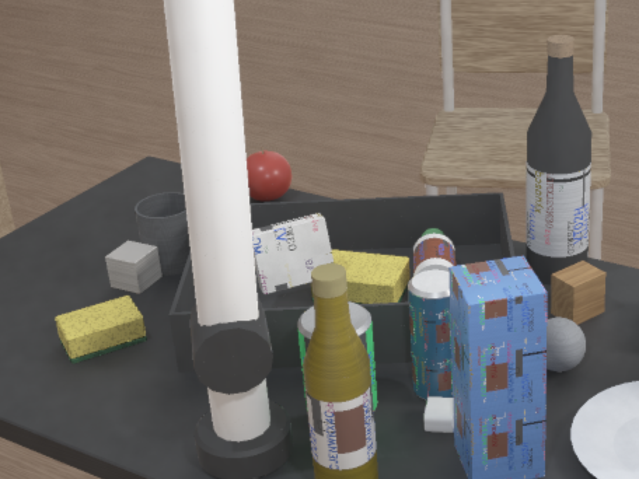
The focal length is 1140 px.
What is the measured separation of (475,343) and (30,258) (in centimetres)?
76.2

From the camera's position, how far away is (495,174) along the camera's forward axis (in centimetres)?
258.1

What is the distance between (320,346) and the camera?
1.002 meters

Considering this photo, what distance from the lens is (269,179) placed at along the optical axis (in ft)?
5.245

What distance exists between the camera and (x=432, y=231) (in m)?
1.427

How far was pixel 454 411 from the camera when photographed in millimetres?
1098

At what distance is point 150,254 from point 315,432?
476 mm

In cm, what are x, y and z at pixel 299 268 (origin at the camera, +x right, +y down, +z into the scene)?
(-2.3, 3.3, 133.0)

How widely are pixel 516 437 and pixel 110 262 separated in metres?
0.610

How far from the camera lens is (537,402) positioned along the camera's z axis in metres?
1.029

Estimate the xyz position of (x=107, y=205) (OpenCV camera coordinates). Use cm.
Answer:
(-30.3, -5.0, 167.0)

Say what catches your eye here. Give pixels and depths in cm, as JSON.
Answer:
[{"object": "ball", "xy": [564, 345], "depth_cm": 118.2}, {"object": "box", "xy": [499, 370], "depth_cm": 100.6}, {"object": "bottle", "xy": [339, 395], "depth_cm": 101.0}]

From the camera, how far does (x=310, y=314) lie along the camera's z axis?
1156 mm

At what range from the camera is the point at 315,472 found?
1.074 meters
